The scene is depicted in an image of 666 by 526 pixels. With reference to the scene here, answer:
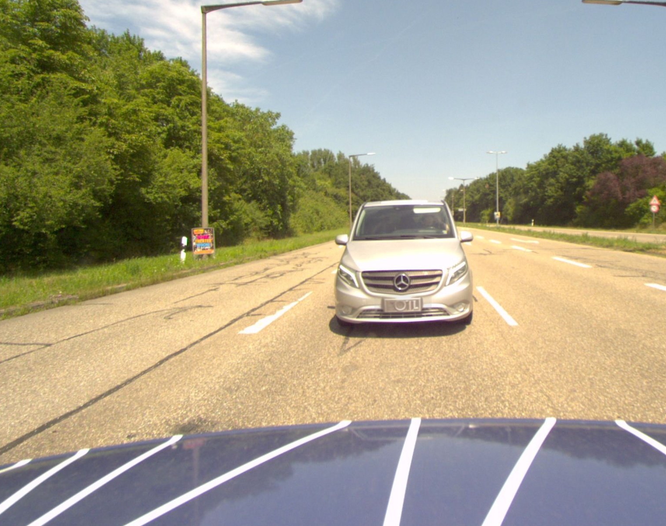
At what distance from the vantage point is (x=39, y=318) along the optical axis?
837 cm

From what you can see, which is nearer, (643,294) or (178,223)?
(643,294)

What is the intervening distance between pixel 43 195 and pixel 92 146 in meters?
2.75

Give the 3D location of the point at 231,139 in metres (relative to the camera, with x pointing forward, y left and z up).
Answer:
(22.76, 5.24, 6.79)

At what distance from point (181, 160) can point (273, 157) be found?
12457 mm

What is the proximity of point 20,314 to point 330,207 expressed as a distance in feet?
172

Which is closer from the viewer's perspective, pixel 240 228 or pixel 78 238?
pixel 78 238

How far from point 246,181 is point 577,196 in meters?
48.3

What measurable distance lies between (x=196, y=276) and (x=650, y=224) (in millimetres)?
41255

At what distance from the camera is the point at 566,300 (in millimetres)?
6974

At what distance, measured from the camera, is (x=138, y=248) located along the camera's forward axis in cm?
1947

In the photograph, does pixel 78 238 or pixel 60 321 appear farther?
pixel 78 238

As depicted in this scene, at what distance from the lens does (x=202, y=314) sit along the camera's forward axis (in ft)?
26.3

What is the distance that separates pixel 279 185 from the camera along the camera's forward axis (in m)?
32.1

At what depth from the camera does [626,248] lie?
46.7ft

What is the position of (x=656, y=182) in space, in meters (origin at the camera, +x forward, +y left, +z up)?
(36.39, -35.12, 8.49)

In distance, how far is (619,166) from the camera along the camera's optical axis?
39527mm

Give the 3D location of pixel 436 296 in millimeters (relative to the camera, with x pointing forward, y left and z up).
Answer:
(4824, -1308, -410)

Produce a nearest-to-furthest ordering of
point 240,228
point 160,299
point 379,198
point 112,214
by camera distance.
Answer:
point 160,299 < point 112,214 < point 240,228 < point 379,198

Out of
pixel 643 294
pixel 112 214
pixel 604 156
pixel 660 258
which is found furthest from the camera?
pixel 604 156

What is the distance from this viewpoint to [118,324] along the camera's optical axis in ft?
25.2

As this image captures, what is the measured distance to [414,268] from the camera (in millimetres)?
4952

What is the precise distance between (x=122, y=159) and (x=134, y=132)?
108 centimetres
